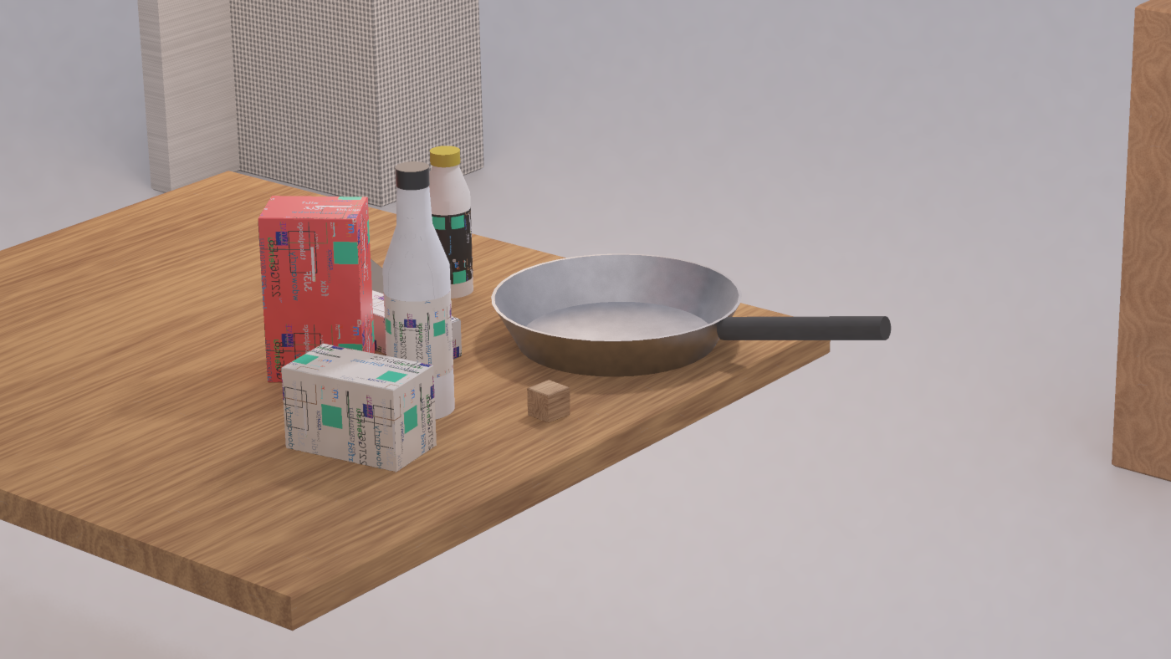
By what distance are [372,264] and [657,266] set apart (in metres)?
0.31

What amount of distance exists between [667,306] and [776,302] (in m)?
1.76

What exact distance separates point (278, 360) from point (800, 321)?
0.48 metres

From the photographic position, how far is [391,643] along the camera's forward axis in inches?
141.31

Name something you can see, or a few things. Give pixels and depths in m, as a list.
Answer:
- bottle (419,286): 2.621 m

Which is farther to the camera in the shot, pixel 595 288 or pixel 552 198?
pixel 552 198

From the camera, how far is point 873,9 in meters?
6.31

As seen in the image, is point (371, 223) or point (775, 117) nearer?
point (371, 223)

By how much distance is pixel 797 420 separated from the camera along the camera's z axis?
13.836ft

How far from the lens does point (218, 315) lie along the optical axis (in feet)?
9.60

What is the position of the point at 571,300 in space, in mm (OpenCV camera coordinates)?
(-14, -29, 2924)

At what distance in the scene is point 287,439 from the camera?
260.9cm

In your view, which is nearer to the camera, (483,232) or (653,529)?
(653,529)

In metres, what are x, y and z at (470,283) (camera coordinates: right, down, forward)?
(-0.115, -0.047, 2.970)

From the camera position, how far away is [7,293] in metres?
3.00

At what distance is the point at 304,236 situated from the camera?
8.868 ft

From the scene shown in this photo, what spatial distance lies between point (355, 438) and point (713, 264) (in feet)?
7.57

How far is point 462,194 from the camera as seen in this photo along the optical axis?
9.617ft
